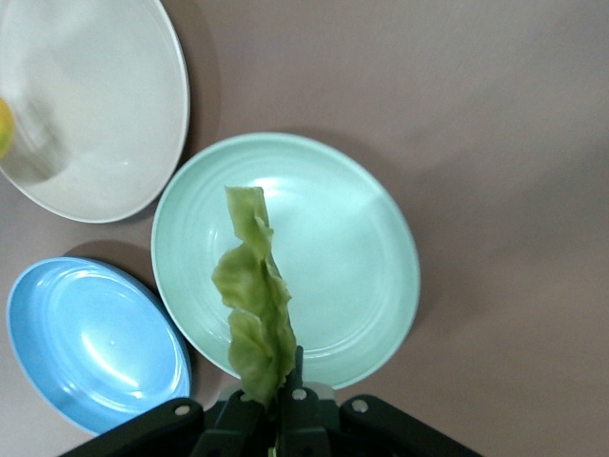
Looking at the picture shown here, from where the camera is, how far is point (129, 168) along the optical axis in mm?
283

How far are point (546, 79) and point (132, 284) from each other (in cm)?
31.9

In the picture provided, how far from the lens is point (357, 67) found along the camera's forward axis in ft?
0.737

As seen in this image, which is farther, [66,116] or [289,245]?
[66,116]

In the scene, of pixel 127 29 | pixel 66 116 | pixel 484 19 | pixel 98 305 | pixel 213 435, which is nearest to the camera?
pixel 213 435

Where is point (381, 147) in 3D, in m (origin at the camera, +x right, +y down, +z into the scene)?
(0.047, -0.053, 0.234)

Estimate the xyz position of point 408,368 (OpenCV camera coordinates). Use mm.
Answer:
(76, 103, 272)

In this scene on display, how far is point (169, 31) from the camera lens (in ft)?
0.784

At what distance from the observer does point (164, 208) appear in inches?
10.27

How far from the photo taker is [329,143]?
24.2 centimetres

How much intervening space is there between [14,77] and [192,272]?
216 mm

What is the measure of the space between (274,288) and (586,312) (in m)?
0.220

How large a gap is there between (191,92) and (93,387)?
0.313 metres

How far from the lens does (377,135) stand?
233mm

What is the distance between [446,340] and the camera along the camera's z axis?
26.0 cm

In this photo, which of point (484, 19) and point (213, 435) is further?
point (484, 19)

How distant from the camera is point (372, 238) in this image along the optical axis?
0.237 metres

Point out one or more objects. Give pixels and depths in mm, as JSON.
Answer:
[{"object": "mint plate", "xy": [324, 257], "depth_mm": 254}, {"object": "pinkish-white plate", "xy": [85, 114], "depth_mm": 287}, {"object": "blue plate", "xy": [90, 342], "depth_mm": 361}]
